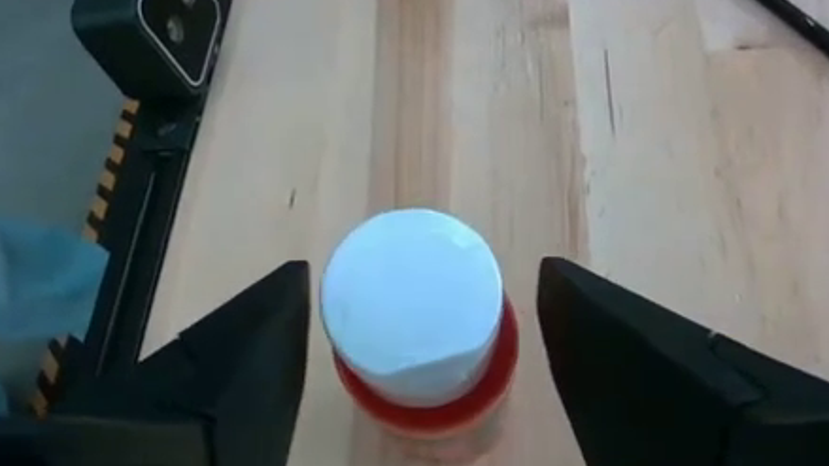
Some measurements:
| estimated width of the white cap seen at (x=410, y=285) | 2.6 cm |
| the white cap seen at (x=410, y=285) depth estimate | 8.8 cm |
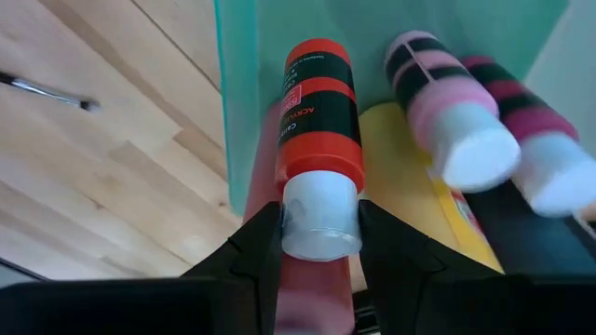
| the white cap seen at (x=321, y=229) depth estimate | 8.7 cm |
